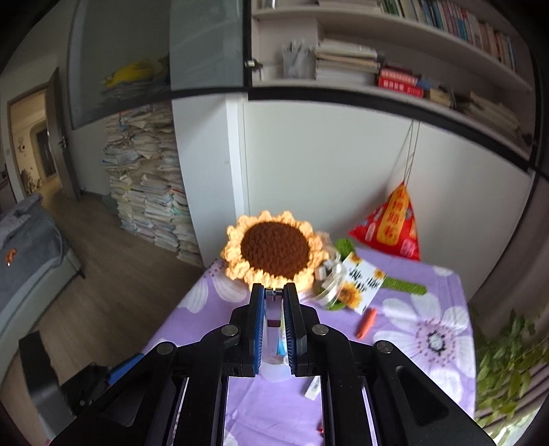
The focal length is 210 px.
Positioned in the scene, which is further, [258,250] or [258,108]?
[258,108]

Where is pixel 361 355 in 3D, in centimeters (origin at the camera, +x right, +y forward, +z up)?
(3.5, 6.9, -4.8)

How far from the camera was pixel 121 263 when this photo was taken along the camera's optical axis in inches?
44.22

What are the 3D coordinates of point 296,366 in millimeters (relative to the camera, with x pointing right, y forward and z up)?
(9, 69, -50)

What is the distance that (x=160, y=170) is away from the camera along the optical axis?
876mm

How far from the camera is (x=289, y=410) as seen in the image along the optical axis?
0.212 m

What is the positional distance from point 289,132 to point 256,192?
25.3 cm

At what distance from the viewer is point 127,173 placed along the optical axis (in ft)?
3.442

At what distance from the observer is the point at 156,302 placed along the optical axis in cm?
93.1

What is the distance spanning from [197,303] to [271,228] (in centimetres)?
19.8

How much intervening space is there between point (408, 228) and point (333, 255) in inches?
10.04

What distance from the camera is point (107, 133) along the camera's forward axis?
900 millimetres

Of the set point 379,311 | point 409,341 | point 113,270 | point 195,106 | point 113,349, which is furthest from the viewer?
point 113,270

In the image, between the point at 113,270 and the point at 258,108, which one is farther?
the point at 113,270

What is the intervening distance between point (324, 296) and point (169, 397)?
12.18 inches

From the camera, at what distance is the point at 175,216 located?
3.405 feet

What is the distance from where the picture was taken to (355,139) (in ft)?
1.685
